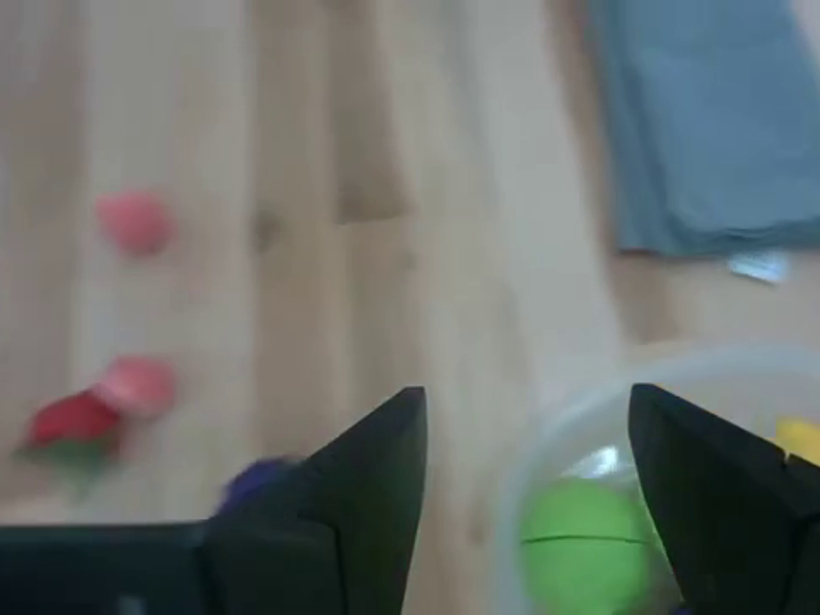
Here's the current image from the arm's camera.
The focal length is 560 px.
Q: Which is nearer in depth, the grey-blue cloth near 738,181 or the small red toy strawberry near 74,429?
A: Between the grey-blue cloth near 738,181 and the small red toy strawberry near 74,429, the one more in the foreground is the small red toy strawberry.
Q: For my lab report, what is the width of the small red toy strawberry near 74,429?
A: To fit around the small red toy strawberry near 74,429, the fingers should spread 1.4 inches.
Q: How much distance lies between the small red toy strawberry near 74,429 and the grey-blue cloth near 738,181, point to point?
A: Measured point to point, the small red toy strawberry near 74,429 and the grey-blue cloth near 738,181 are 12.8 inches apart.
